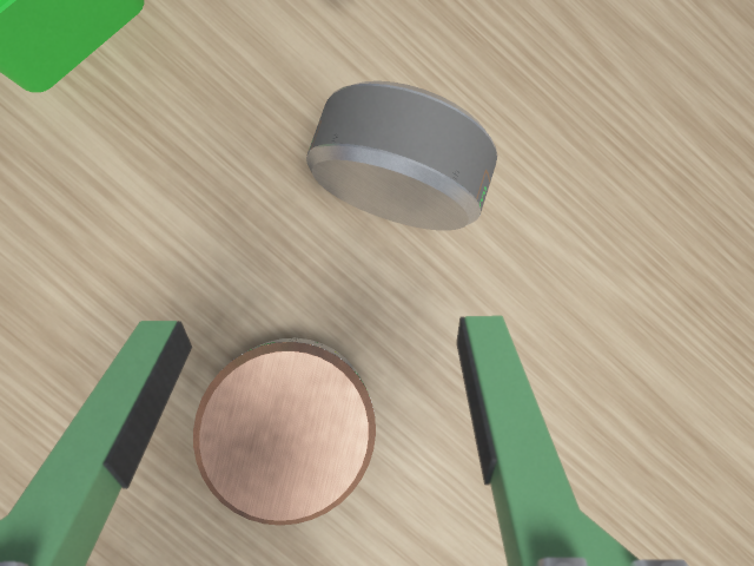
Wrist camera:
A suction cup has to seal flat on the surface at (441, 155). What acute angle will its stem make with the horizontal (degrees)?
75 deg
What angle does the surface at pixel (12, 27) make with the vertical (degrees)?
0 deg
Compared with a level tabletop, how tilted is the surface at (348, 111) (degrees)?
42 deg
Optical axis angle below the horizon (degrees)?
83 deg
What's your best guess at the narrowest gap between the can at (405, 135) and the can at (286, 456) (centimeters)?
8 centimetres
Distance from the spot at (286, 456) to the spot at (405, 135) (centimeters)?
15 centimetres
